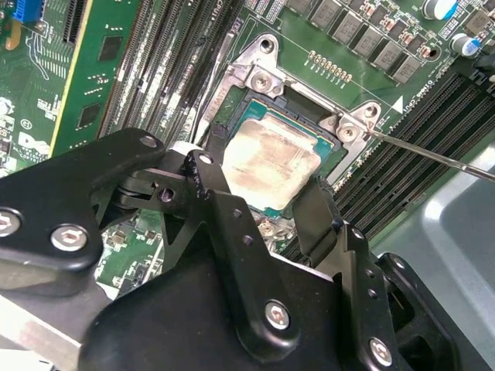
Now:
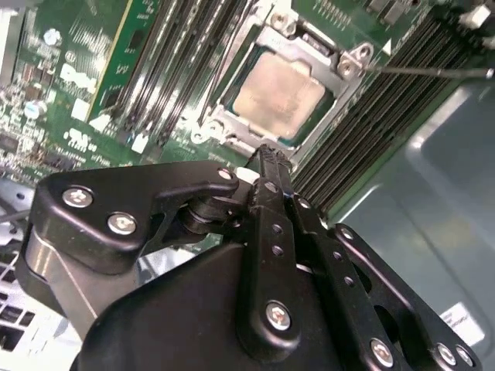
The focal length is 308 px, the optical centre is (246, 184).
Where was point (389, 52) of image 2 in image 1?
[400, 111]
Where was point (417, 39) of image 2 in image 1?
[435, 98]
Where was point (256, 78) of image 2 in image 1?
[239, 147]
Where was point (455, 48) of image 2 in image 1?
[483, 107]
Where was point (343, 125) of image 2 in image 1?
[346, 191]
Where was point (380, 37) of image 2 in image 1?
[389, 94]
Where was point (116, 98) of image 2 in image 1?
hidden
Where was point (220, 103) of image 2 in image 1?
hidden
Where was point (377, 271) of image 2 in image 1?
on the gripper
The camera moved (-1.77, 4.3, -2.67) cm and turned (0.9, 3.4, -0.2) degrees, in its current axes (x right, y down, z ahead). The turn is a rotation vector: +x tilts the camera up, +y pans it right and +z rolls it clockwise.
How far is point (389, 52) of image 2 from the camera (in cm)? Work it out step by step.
In image 1: (400, 111)
Lens distortion: small
Without the rotation = (400, 111) rotated by (-0.9, -3.4, 0.2) degrees = (378, 118)
Disparity in y = 118 - 52 = 66 px
Pixels from centre = 118 - 184 = -66 px
Depth = (focal length × move down - pixels from centre × move ahead) / disparity = (308 × 4.3 - (-66) × (-2.67)) / 66 = (1324.4 - 176.22) / 66 = 1148.18 / 66 = 17.4 cm
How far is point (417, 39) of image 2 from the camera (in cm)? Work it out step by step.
In image 1: (435, 98)
Lens distortion: small
Without the rotation = (435, 98) rotated by (-0.9, -3.4, 0.2) degrees = (410, 107)
Disparity in y = 107 - 39 = 68 px
Pixels from centre = 107 - 184 = -77 px
Depth = (focal length × move down - pixels from centre × move ahead) / disparity = (308 × 4.3 - (-77) × (-2.67)) / 68 = (1324.4 - 205.59) / 68 = 1118.81 / 68 = 16.5 cm
